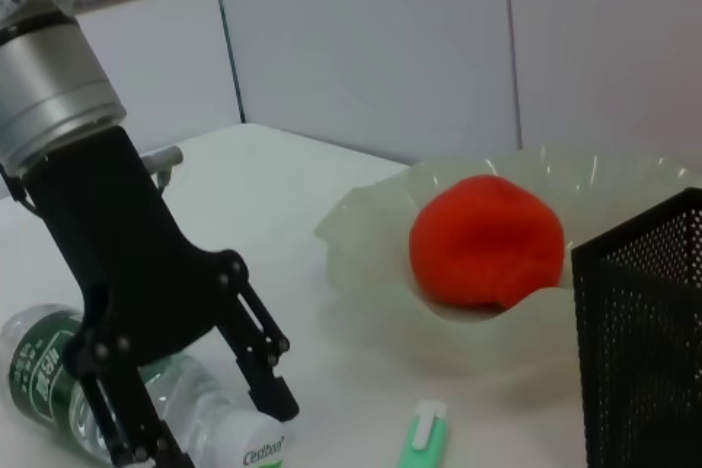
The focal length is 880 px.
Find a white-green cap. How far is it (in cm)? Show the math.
Pixel: (252, 446)
Endpoints: (212, 446), (283, 459)
Size in pixels = √((283 − 212)² + (459 − 446)²) = 72 px
True size ≈ 3.0 cm
Distance = focal length × true size ÷ size in pixels = 880 × 3.0 ÷ 72 = 36.7 cm
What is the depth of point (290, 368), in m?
0.48
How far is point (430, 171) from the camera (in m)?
0.57
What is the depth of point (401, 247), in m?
0.54
